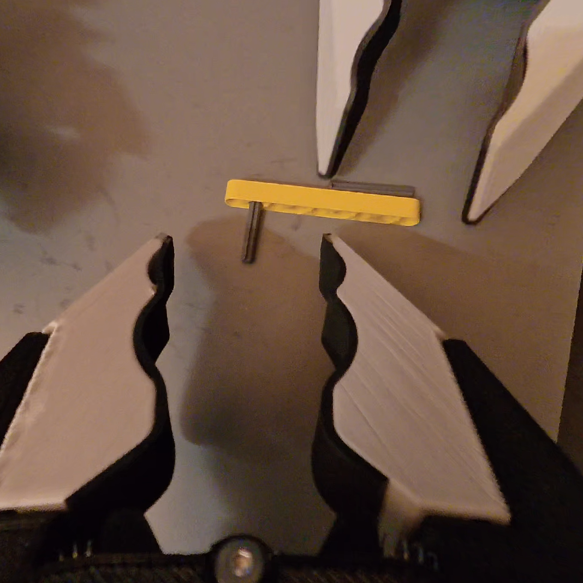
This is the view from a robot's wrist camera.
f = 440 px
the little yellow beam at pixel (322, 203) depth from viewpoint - 16 centimetres
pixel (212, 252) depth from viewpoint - 16 centimetres
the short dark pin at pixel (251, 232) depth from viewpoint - 16 centimetres
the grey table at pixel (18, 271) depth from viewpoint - 16 centimetres
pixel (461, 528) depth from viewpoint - 6 centimetres
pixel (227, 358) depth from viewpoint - 15 centimetres
